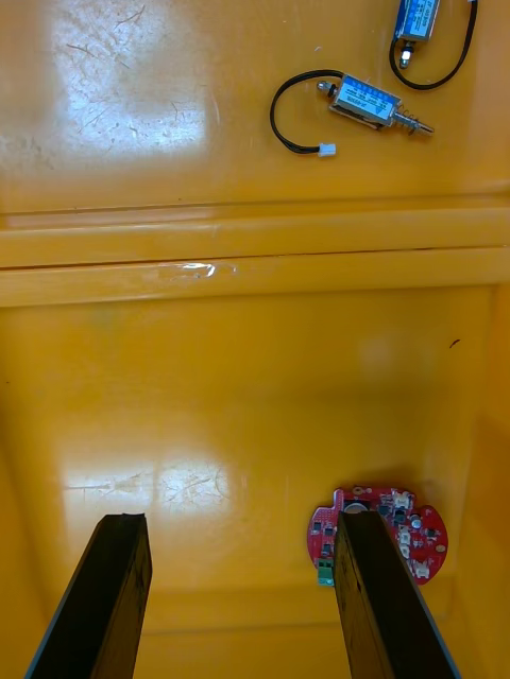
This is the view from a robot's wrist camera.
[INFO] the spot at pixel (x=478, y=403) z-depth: 0.256m.
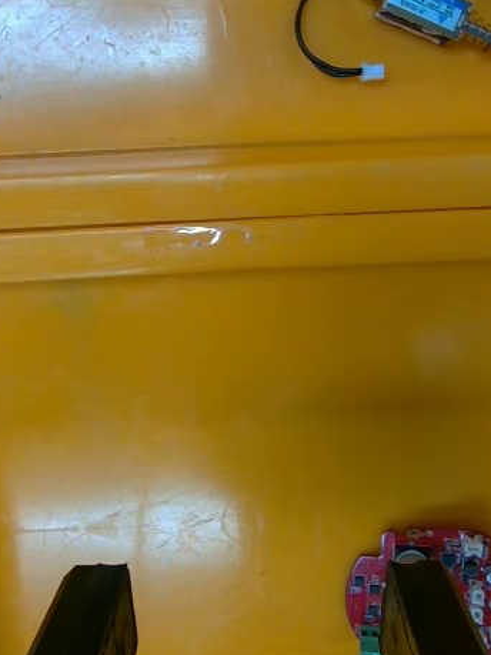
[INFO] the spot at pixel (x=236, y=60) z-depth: 0.208m.
